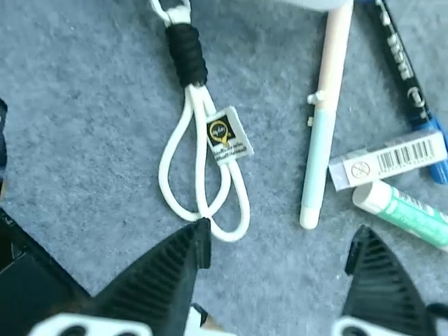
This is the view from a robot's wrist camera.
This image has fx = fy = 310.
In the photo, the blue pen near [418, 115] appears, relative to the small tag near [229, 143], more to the right.
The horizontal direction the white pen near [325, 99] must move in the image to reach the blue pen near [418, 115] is right.
